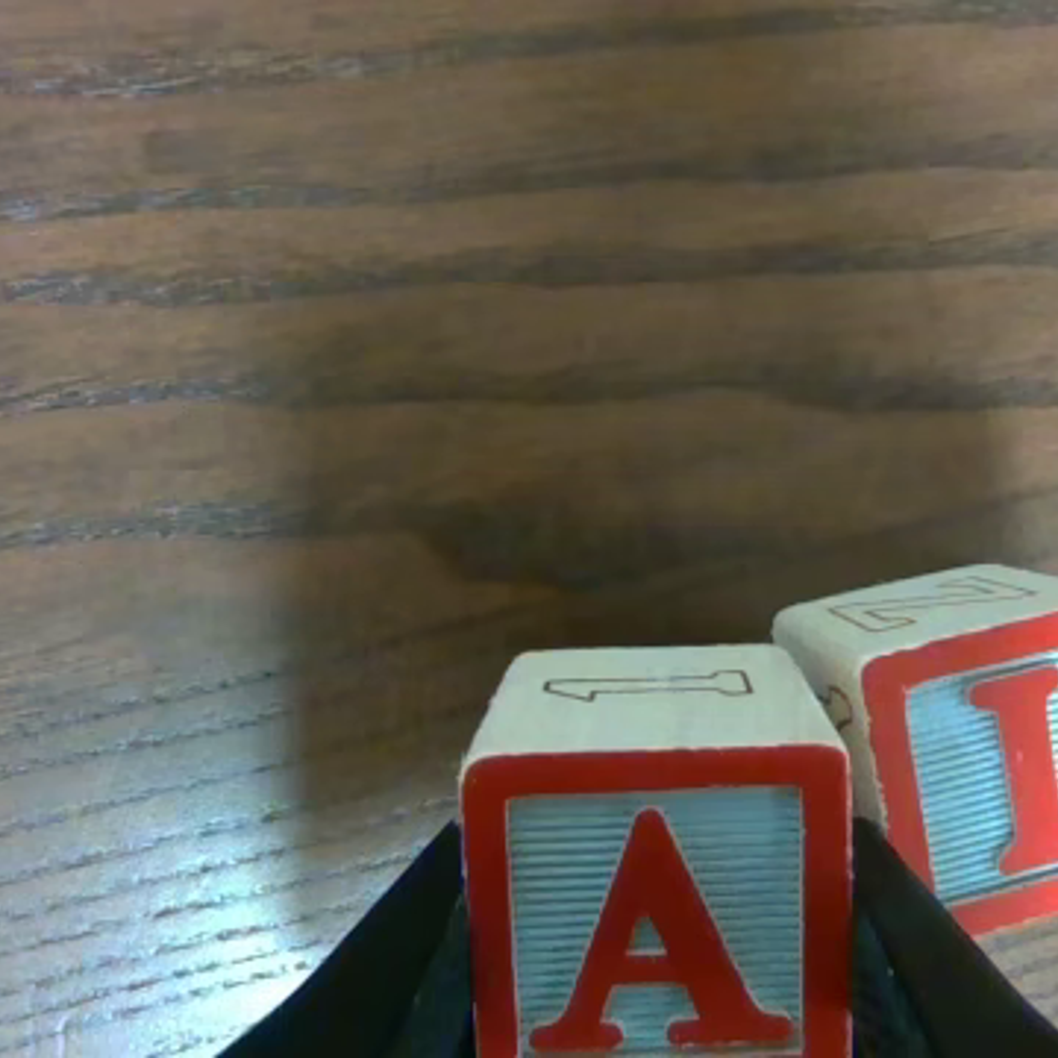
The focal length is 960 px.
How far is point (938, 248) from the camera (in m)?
0.119
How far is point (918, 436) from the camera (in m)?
0.120
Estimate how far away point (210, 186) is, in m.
0.106
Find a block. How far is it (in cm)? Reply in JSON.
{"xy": [656, 762], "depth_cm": 7.2}
